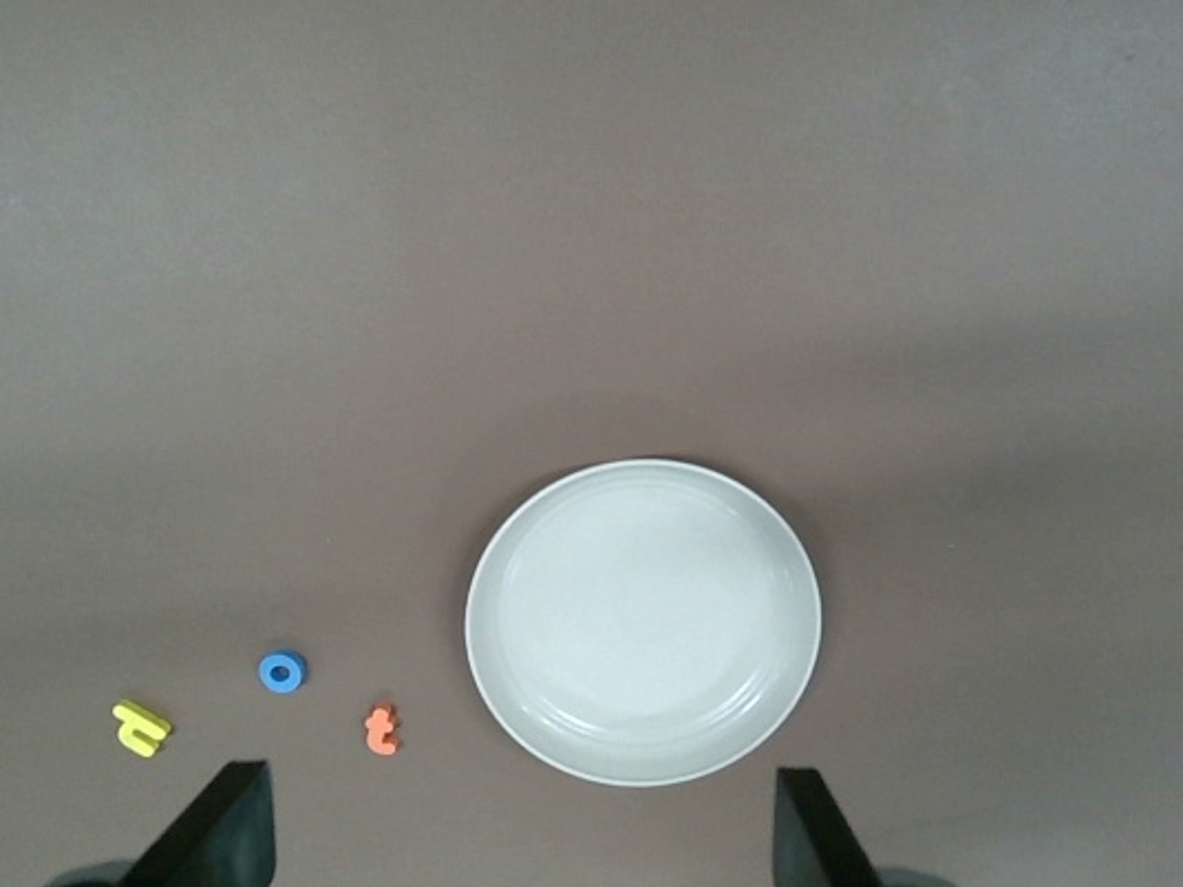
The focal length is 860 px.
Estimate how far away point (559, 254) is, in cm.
44.5
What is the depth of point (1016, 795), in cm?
53.3
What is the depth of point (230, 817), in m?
0.131
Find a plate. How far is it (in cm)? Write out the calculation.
Location: (643, 614)
Endpoints: (466, 622), (819, 622)
Apparent size = 819 - 466 = 353 px
True size ≈ 19.7 cm
Depth = focal length × true size / apparent size = 860 × 19.7 / 353 = 48.0 cm
